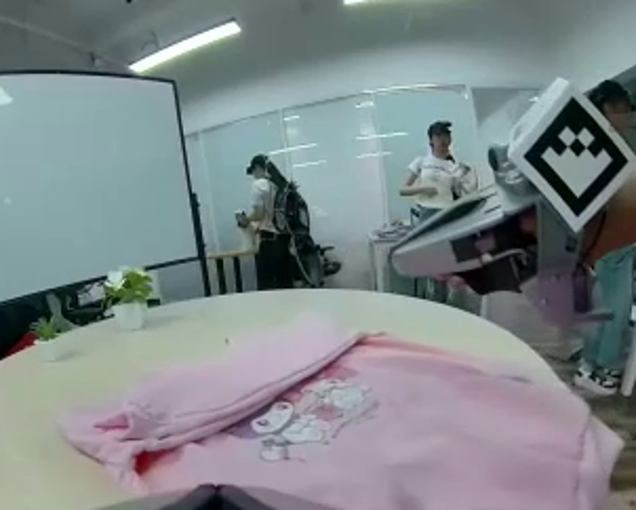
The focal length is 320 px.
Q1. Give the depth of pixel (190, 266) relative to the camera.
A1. 172.8in

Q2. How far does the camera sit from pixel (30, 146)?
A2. 34.0in

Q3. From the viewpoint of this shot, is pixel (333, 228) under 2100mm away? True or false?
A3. false

